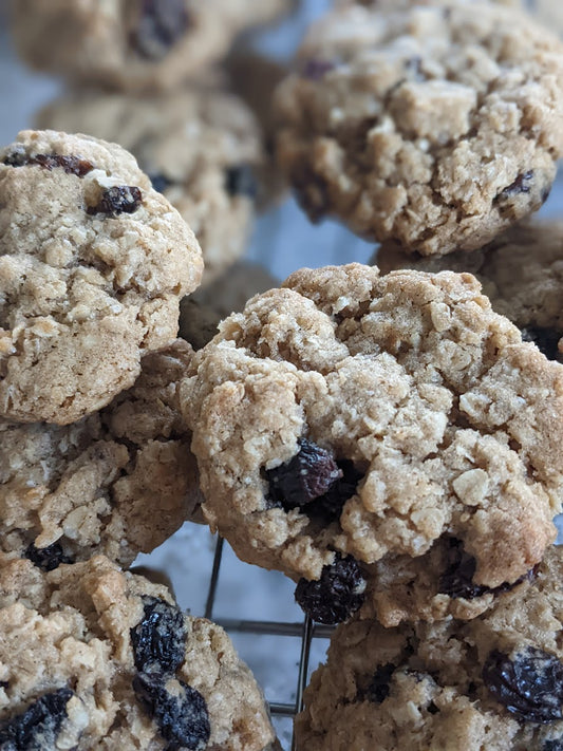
The length of the raisin at column 465, row 576 is about 0.6 inches.
